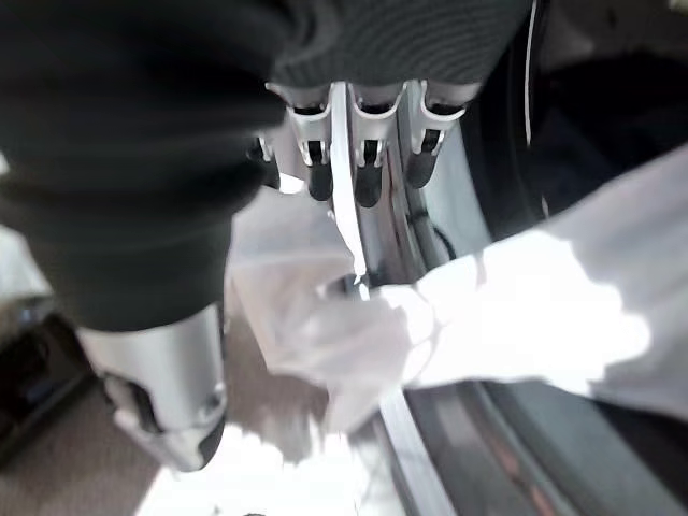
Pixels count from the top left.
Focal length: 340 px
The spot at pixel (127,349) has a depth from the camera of 7.2 centimetres.
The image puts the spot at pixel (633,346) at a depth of 16.1 centimetres.
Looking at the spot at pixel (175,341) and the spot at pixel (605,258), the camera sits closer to the spot at pixel (175,341).
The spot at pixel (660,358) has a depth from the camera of 15.7 centimetres.
